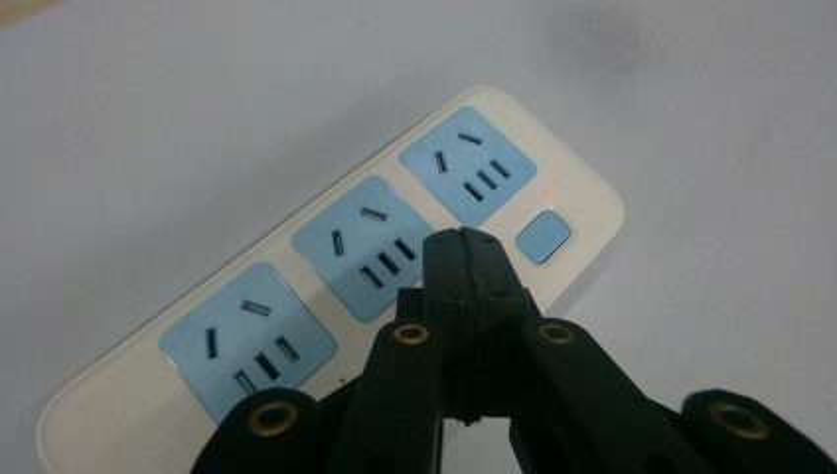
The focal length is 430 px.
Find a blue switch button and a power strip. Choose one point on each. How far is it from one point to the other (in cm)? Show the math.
Blue switch button: at (545, 234), depth ≈ 13.3 cm
Power strip: at (275, 326), depth ≈ 11.4 cm
Offset across the image ≈ 8.2 cm
Depth offset = 13.3 - 11.4 = 1.9 cm
Total distance = sqrt(offset across the image^2 + depth offset^2) = sqrt(8.2^2 + 1.9^2) = 8.4 cm
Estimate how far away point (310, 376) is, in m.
0.11
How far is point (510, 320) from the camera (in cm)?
7.8
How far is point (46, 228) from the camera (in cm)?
14.8
